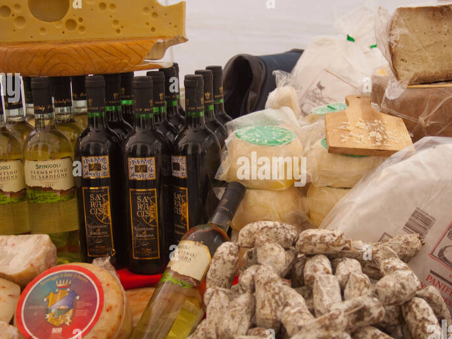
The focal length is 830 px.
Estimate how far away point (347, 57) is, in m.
1.761
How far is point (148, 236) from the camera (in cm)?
128.5
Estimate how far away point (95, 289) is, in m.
1.125
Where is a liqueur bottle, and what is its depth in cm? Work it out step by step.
Location: (146, 186)
Edge pixels: (143, 78), (148, 273)
Size in pixels = sqrt((148 - 143)^2 + (273 - 78)^2) = 195 px
Actual size ≈ 29.6 cm
Distance from the camera = focal length * actual size / size in pixels = 830 * 29.6 / 195 = 126.0 cm
